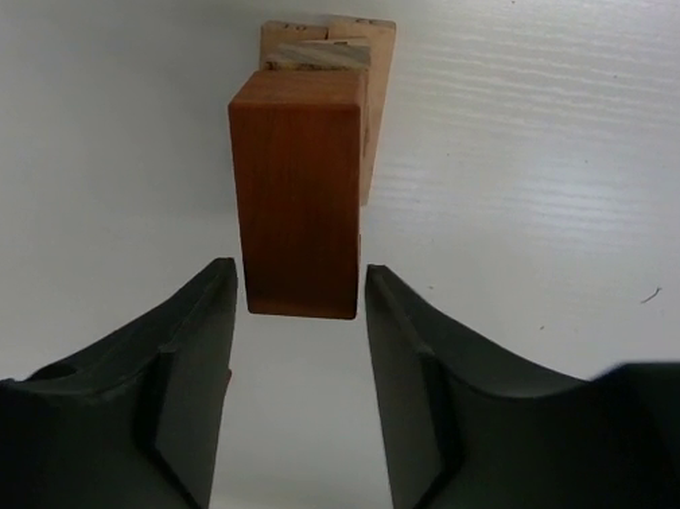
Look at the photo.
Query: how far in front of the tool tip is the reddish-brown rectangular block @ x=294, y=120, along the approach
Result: around 9 mm
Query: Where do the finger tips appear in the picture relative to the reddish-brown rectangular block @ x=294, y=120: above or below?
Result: below
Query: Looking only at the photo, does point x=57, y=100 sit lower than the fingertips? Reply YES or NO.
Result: NO
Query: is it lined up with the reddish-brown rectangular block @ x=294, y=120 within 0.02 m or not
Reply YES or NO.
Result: NO
